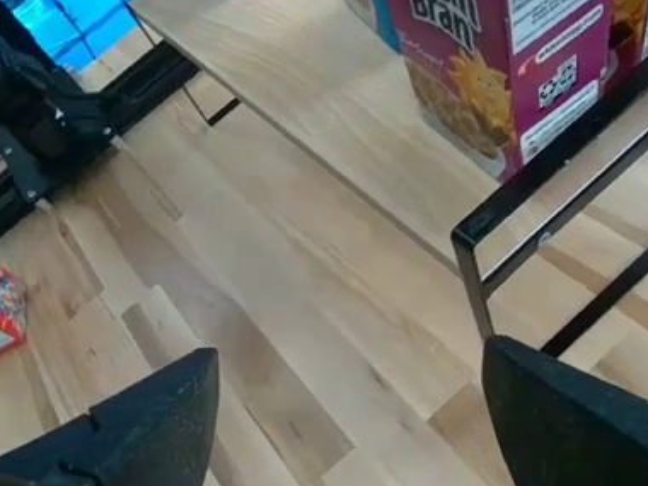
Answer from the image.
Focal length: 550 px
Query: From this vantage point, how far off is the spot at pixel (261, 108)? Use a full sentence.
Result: The depth of the spot at pixel (261, 108) is 33.3 cm.
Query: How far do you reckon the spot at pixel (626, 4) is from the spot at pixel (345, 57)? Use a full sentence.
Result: Measured in 3D, the distance from the spot at pixel (626, 4) to the spot at pixel (345, 57) is 15.9 cm.
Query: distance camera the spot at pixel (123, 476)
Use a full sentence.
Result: The distance between the lens and the spot at pixel (123, 476) is 6.2 cm.
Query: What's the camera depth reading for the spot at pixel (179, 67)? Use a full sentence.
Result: The picture puts the spot at pixel (179, 67) at a depth of 63.9 cm.
